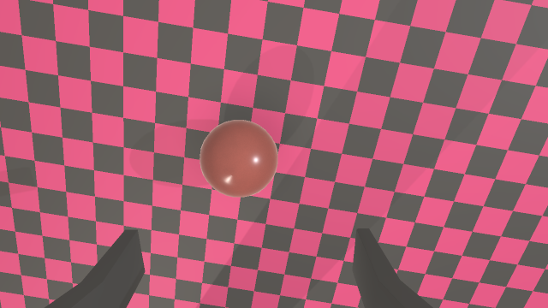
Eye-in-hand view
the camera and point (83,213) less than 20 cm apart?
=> no
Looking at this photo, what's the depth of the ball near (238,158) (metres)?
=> 0.247 m
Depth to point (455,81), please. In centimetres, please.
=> 28.3 cm
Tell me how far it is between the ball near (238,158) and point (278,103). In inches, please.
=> 3.0 in
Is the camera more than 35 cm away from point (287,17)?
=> no
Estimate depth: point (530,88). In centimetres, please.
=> 28.2 cm
